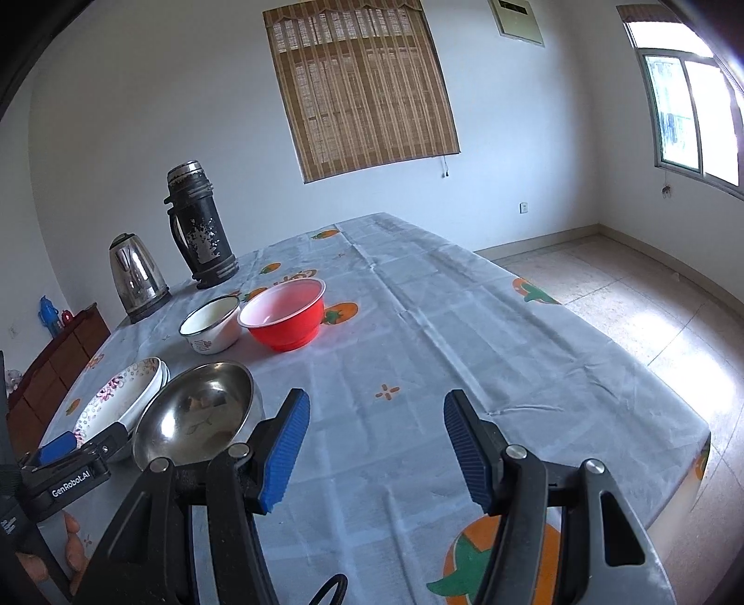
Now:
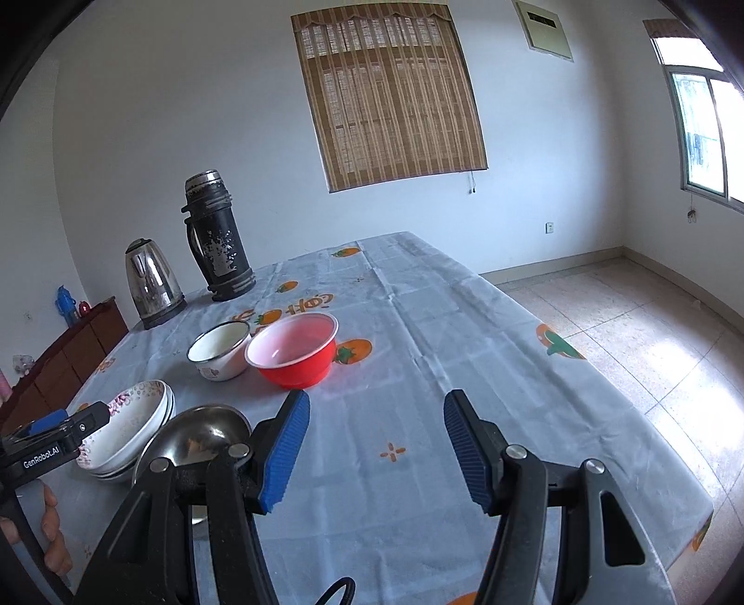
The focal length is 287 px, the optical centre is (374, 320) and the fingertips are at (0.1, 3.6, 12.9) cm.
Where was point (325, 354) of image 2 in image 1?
[314, 312]
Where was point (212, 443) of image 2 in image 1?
[212, 398]
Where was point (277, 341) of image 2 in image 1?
[268, 305]
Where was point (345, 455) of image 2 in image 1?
[342, 400]
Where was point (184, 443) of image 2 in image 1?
[185, 400]
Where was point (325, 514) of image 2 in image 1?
[328, 456]
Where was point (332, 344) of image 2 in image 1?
[321, 303]
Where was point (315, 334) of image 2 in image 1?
[304, 295]
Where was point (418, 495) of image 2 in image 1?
[417, 427]
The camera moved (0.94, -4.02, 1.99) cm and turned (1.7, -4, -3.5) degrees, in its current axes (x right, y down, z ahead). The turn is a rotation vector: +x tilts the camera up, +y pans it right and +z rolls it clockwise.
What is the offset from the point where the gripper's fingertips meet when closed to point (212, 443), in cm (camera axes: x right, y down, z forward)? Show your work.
Same point in image 1: (212, 398)
Lens distortion: too large to triangulate
Depth by eye ≈ 21.3 cm
Right of the camera ≈ -14.8 cm
Down from the camera ≈ 11.2 cm
Offset = (right, down, depth) - fingertips = (-14.8, 11.2, 21.3) - (0.1, 3.6, 12.9) = (-14.9, 7.6, 8.4) cm
Between the fingers? no
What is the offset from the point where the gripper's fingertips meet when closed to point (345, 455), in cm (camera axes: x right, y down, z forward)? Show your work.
Same point in image 1: (342, 400)
Lens distortion: too large to triangulate
Depth by eye ≈ 23.0 cm
Right of the camera ≈ -2.5 cm
Down from the camera ≈ 11.8 cm
Offset = (right, down, depth) - fingertips = (-2.5, 11.8, 23.0) - (0.1, 3.6, 12.9) = (-2.6, 8.2, 10.1) cm
Between the fingers? no
